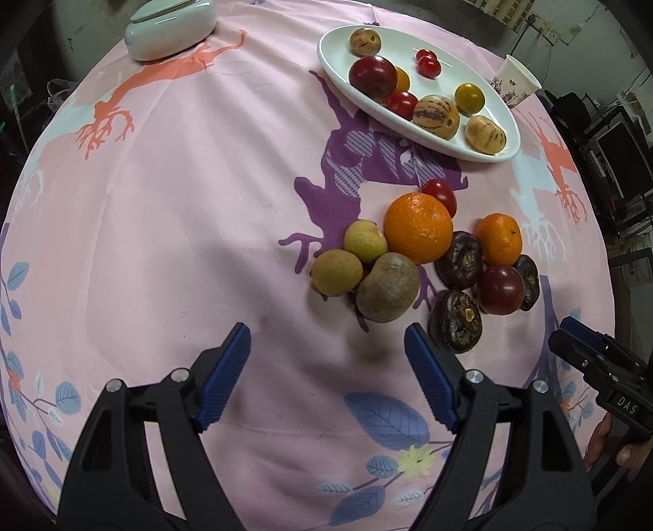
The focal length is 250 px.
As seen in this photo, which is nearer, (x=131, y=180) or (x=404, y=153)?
(x=131, y=180)

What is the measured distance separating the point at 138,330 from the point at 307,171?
0.534ft

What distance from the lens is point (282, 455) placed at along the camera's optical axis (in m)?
0.120

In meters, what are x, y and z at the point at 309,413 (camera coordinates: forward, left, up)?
(0.132, 0.010, -0.093)

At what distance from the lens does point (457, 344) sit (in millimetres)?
137

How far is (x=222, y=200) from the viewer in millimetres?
159

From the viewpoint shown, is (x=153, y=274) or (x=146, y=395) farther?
(x=153, y=274)

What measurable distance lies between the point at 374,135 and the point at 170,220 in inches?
6.96

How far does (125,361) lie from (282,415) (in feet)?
0.361

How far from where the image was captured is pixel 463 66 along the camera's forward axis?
247 mm

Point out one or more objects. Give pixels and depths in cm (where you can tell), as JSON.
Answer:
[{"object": "red tomato", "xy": [440, 194], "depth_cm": 16.4}, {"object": "white oval plate", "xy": [338, 77], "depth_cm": 17.0}, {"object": "white lidded bowl", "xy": [169, 29]}, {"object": "paper cup", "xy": [515, 82]}]

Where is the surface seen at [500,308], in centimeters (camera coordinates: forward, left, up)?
(14.6, -12.5, -3.4)

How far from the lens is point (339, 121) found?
195mm

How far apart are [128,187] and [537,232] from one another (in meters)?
0.400

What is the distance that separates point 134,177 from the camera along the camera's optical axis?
0.150 meters

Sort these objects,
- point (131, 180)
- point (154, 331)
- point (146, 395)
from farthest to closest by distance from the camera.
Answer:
point (131, 180), point (154, 331), point (146, 395)

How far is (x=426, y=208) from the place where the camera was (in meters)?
0.141

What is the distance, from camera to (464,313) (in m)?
0.144
